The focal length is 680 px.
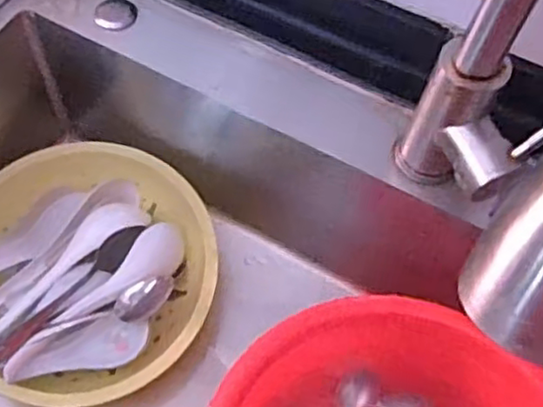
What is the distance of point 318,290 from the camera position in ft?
2.252

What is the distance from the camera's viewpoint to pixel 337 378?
23.92 inches

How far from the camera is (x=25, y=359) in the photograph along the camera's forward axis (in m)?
0.566

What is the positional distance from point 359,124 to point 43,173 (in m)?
0.333

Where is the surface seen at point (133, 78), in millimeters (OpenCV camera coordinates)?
(-148, -133, 710)

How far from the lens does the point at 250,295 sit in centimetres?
69.4

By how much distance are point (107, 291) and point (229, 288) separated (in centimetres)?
13.2

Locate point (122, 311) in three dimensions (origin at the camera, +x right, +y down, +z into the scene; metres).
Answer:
(-0.133, 0.095, 0.597)

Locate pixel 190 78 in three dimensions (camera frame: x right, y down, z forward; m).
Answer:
(-0.071, -0.109, 0.582)

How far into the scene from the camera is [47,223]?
654 millimetres

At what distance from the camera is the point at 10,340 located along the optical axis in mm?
578

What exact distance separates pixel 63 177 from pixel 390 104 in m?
0.345

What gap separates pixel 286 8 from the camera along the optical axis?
595mm

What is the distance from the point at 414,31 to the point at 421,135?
0.359 feet

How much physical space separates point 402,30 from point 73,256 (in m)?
0.358

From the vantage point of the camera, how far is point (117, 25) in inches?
23.12

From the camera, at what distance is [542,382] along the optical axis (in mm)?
560
